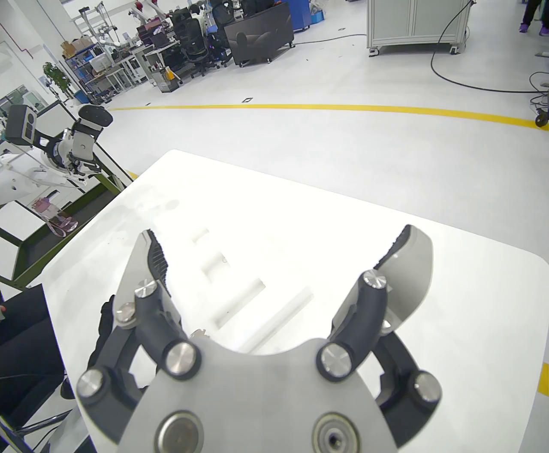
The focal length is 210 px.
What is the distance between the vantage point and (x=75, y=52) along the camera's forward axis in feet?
14.39

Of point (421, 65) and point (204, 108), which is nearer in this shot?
point (421, 65)

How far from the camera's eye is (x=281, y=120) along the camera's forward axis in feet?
6.51

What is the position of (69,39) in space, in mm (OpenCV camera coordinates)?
(-4871, -4493, 4470)

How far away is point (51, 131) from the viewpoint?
1406 mm

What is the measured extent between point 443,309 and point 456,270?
6.4cm

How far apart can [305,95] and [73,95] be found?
585.5 centimetres

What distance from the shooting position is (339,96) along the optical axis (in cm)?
195.1

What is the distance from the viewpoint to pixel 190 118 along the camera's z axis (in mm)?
2723

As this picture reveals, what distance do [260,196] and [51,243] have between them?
1.21m

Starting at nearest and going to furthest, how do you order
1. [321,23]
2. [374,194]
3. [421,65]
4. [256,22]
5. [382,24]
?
[374,194] < [421,65] < [382,24] < [256,22] < [321,23]

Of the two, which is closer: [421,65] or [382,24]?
[421,65]

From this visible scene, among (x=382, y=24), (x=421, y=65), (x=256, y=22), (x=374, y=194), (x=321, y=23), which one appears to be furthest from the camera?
(x=321, y=23)

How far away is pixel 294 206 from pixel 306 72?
2861mm

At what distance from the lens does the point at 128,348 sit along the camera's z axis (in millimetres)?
74

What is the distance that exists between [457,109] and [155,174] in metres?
2.06

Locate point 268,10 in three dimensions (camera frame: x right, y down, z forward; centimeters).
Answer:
(3.8, -307.0, 280.4)

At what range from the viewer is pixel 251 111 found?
2.30 metres

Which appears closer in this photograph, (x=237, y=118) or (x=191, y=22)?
(x=237, y=118)

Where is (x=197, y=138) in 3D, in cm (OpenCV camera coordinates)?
(-77.6, -91.0, 228.3)

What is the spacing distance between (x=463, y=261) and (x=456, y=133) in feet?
5.00

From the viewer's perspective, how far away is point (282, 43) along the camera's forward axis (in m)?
3.21

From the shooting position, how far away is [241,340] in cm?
28.1
